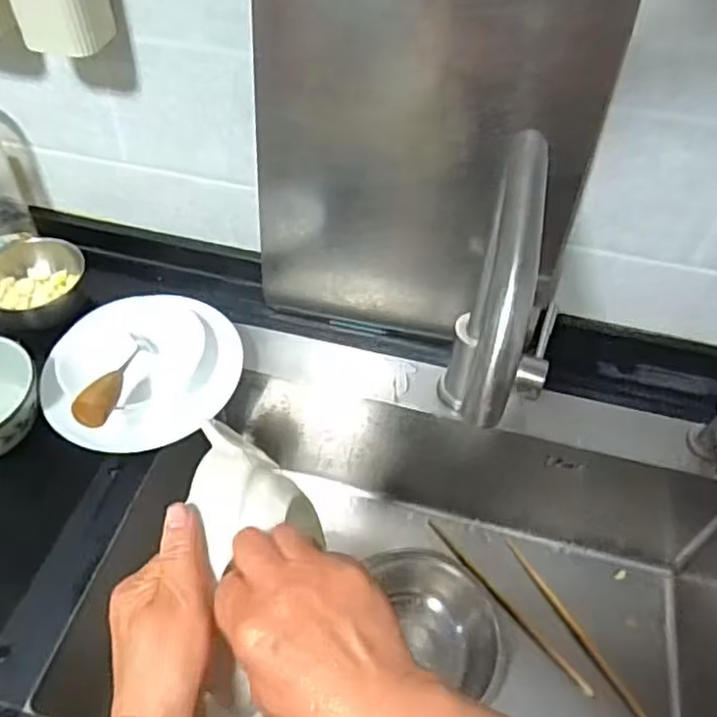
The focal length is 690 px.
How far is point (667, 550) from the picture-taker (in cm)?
80.1

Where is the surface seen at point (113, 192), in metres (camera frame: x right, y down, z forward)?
(-0.281, -0.190, 0.765)

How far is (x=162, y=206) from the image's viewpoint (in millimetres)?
754

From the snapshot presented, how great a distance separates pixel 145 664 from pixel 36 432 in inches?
15.30

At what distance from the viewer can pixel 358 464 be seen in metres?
0.80

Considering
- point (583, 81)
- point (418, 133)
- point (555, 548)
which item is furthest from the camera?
point (555, 548)

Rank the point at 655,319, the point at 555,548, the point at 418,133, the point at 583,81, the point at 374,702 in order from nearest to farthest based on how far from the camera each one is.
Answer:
the point at 374,702 → the point at 583,81 → the point at 418,133 → the point at 655,319 → the point at 555,548

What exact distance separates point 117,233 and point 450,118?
441mm

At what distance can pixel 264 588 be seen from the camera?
1.105 feet

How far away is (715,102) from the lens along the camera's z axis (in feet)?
1.77

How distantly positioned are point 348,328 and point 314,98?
0.851 ft

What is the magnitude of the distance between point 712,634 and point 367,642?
1.568 feet

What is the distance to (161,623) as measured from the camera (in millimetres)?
351

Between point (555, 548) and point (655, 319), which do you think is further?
point (555, 548)

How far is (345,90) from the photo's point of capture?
1.917 feet

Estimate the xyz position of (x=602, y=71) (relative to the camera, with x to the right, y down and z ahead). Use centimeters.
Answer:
(18.9, -22.3, 52.6)

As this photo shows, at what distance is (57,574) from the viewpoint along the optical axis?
583 millimetres

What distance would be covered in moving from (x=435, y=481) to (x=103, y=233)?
0.50 meters

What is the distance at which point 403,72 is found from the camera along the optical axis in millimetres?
567

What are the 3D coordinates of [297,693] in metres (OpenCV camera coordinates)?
(-0.028, 0.151, 0.320)

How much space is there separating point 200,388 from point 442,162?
32.1 centimetres

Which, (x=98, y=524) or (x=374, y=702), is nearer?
(x=374, y=702)

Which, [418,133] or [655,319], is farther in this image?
[655,319]
